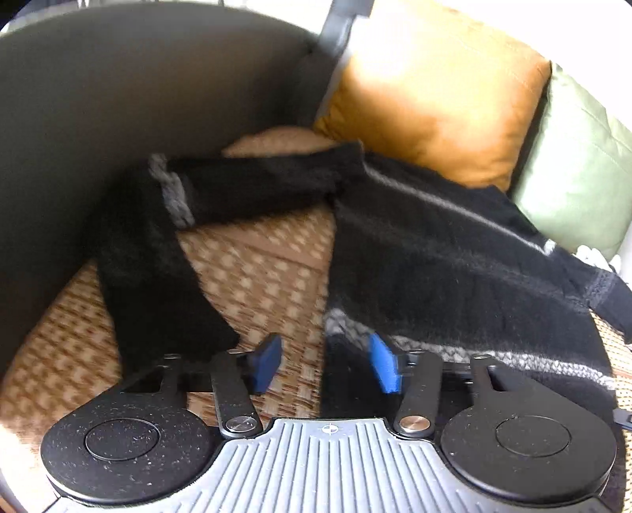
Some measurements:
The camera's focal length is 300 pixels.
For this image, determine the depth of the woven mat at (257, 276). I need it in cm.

About 21.6 centimeters.

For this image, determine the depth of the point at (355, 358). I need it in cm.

About 17.1 centimeters.

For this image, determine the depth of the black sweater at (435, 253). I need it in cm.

About 27.8 centimeters.

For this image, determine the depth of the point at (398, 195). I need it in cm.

About 35.8 centimeters.

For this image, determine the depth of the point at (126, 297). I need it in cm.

About 16.1 centimeters.

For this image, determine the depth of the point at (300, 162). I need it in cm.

About 33.2 centimeters.

